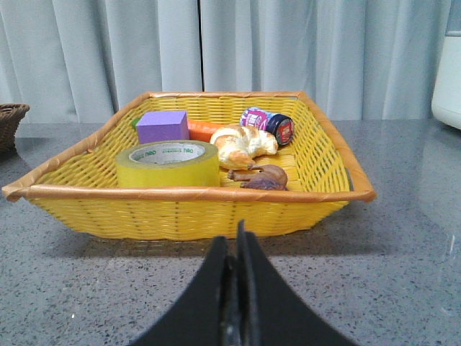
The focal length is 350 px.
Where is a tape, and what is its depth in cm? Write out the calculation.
Position in the image: (184, 162)
Edge pixels: (116, 164), (218, 162)
Size in pixels = √((218 − 116)² + (164 − 162)²) = 102 px
Actual size ≈ 10.3 cm
Distance = focal length × actual size / size in pixels = 350 × 10.3 / 102 = 35.3 cm
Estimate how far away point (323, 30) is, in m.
0.692
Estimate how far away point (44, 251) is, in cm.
31.8
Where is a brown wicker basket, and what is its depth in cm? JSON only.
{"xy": [11, 112], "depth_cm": 56.6}
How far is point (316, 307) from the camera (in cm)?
24.3
